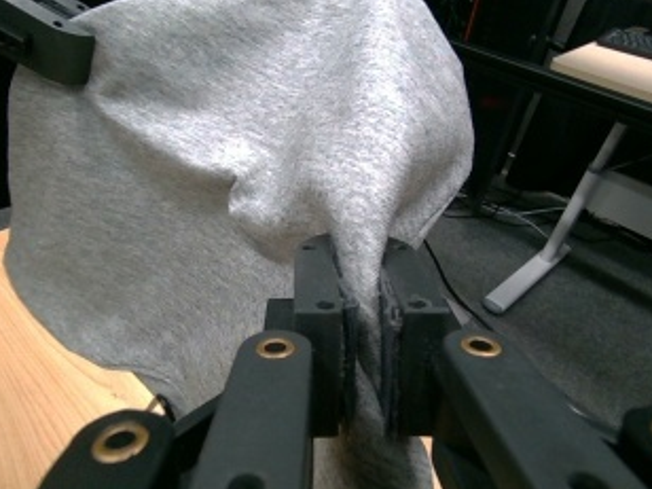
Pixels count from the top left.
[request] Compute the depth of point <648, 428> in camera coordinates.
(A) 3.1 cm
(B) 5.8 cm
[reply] (B)
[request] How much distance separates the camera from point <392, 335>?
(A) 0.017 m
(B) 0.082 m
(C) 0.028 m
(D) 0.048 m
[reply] (B)
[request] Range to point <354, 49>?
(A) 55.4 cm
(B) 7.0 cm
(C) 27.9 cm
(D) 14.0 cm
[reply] (D)
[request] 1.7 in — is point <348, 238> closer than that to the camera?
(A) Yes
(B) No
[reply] (B)
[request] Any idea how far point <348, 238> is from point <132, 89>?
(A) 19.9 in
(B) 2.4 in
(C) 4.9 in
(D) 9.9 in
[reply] (C)
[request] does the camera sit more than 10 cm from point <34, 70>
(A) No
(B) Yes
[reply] (B)
